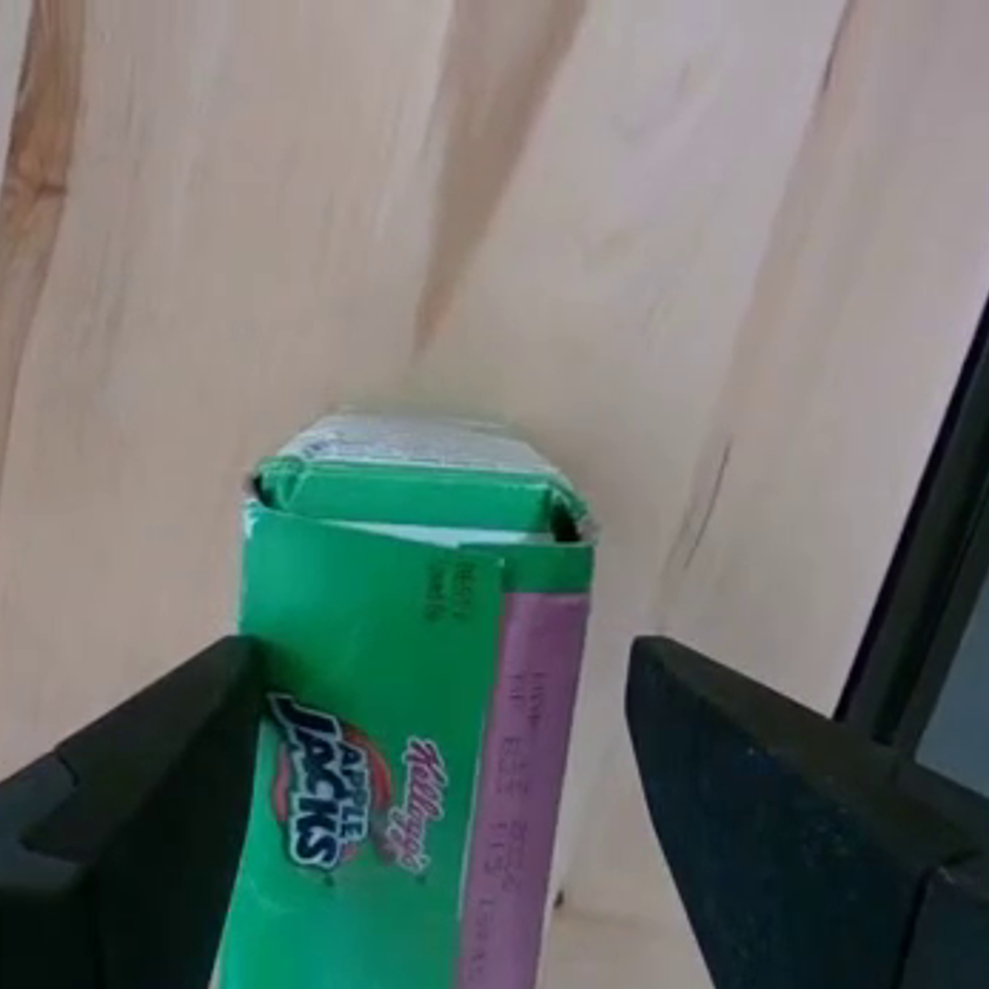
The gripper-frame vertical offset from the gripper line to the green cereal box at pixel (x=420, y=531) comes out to 2 centimeters up.
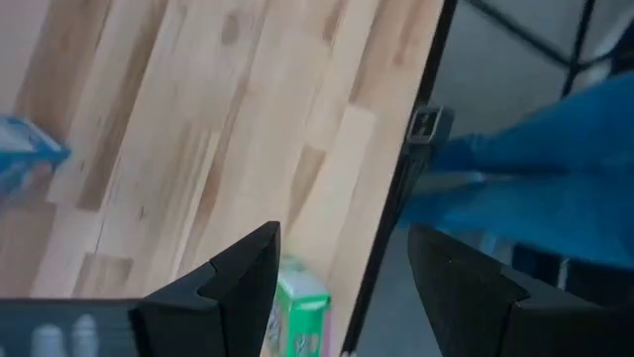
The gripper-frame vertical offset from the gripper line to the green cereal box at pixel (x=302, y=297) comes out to 13 centimeters down.
